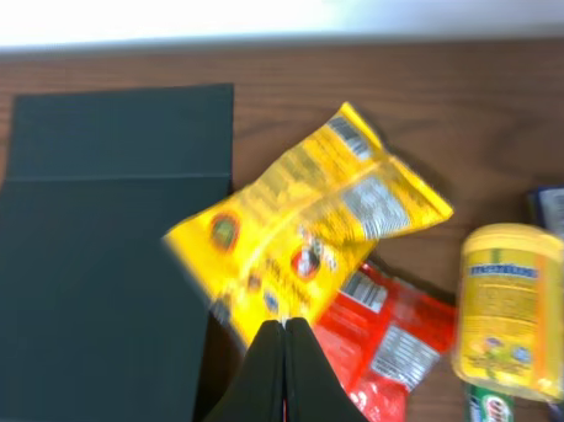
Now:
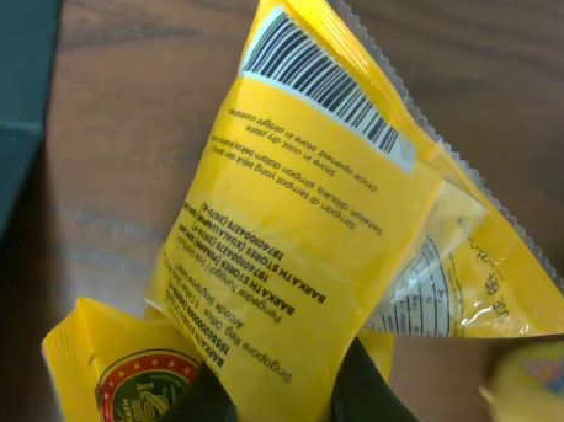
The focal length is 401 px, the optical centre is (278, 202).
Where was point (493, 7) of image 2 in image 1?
[441, 78]
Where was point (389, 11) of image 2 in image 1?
[384, 92]
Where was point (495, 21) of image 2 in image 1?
[444, 84]
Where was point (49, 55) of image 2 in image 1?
[229, 143]
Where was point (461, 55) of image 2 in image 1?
[427, 106]
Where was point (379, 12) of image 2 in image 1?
[379, 93]
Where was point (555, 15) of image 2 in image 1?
[480, 74]
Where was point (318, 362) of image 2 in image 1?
moved
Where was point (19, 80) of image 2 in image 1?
[218, 155]
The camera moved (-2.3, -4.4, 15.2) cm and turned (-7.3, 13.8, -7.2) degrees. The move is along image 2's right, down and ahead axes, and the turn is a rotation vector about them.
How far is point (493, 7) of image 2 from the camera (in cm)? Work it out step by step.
In image 1: (441, 78)
Lens distortion: small
Corrected for the turn = (441, 78) rotated by (7.3, -13.8, 7.2) degrees = (358, 46)
Disparity in x = 358 - 493 = -135 px
Pixels from centre = 358 - 278 = 80 px
Depth = (focal length * move right - pixels from centre * move ahead) / disparity = (401 * (-2.3) - 80 * 15.2) / (-135) = (-922.3 - 1216) / (-135) = -2138.3 / (-135) = 15.8 cm
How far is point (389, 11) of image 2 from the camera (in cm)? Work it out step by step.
In image 1: (384, 92)
Lens distortion: small
Corrected for the turn = (384, 92) rotated by (7.3, -13.8, 7.2) degrees = (304, 49)
Disparity in x = 304 - 389 = -85 px
Pixels from centre = 304 - 278 = 26 px
Depth = (focal length * move right - pixels from centre * move ahead) / disparity = (401 * (-2.3) - 26 * 15.2) / (-85) = (-922.3 - 395.2) / (-85) = -1317.5 / (-85) = 15.5 cm
